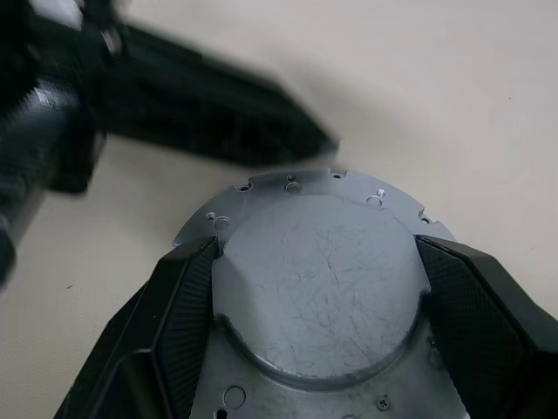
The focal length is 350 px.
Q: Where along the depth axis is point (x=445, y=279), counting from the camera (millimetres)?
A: 82mm
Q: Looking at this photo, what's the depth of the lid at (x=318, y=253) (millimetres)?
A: 95mm
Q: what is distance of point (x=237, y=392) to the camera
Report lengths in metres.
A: 0.078m
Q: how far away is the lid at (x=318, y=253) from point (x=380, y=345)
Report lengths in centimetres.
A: 2.8cm
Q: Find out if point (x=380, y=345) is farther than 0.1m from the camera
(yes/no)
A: no
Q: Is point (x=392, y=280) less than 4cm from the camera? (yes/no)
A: no
